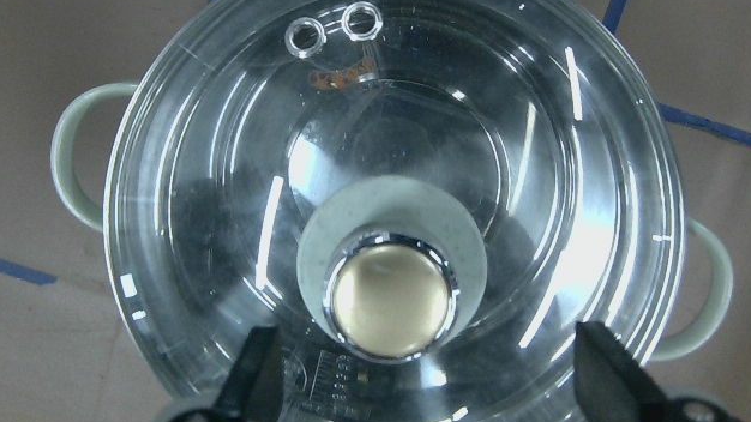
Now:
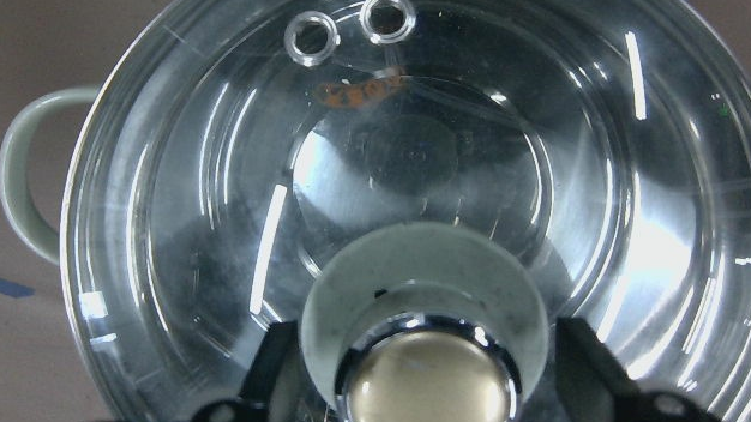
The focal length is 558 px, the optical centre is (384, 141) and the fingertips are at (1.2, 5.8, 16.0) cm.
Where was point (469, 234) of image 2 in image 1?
[425, 184]
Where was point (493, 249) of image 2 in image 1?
[444, 195]
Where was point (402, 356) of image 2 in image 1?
[371, 263]
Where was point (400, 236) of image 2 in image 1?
[371, 185]
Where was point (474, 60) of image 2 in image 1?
[440, 65]
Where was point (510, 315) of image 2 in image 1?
[457, 246]
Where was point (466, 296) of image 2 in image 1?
[421, 228]
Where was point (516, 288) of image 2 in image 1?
[460, 225]
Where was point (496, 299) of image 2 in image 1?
[445, 233]
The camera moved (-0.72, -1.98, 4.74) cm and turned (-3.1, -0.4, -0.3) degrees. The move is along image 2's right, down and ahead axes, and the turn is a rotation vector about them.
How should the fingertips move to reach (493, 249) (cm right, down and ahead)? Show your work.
Match in image 1: (444, 195)
Lens distortion: small
Without the rotation = (444, 195) rotated by (3.1, 0.4, 0.3) degrees = (448, 165)
Shift in y = 165 − 249 = -84 px
Pixels from centre = 165 − 141 = 24 px
Depth = (focal length × move down − pixels from centre × move ahead) / shift = (558 × (-1.98) − 24 × 4.74) / (-84) = (-1104.84 − 113.76) / (-84) = -1218.6 / (-84) = 14.5 cm
Right of the camera = (x − centre x) × depth / focal length = (493 − 384) × 14.5 / 558 = 2.8 cm
Down from the camera = (y − centre y) × depth / focal length = (249 − 141) × 14.5 / 558 = 2.8 cm
Offset = (right, down, depth) − fingertips = (2.8, 2.8, 14.5) − (1.2, 5.8, 16.0) = (1.6, -3.0, -1.5) cm
Would closing now pinch that exact spot? no
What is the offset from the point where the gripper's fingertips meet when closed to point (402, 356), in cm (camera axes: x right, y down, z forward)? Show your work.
Match in image 1: (371, 263)
Lens distortion: small
Without the rotation = (371, 263) rotated by (3.1, 0.4, 0.3) degrees = (374, 232)
Shift in y = 232 − 356 = -124 px
Pixels from centre = 232 − 141 = 91 px
Depth = (focal length × move down − pixels from centre × move ahead) / shift = (558 × (-1.98) − 91 × 4.74) / (-124) = (-1104.84 − 431.34) / (-124) = -1536.18 / (-124) = 12.4 cm
Right of the camera = (x − centre x) × depth / focal length = (402 − 384) × 12.4 / 558 = 0.4 cm
Down from the camera = (y − centre y) × depth / focal length = (356 − 141) × 12.4 / 558 = 4.8 cm
Offset = (right, down, depth) − fingertips = (0.4, 4.8, 12.4) − (1.2, 5.8, 16.0) = (-0.8, -1.0, -3.6) cm
Would closing now pinch that exact spot? maybe
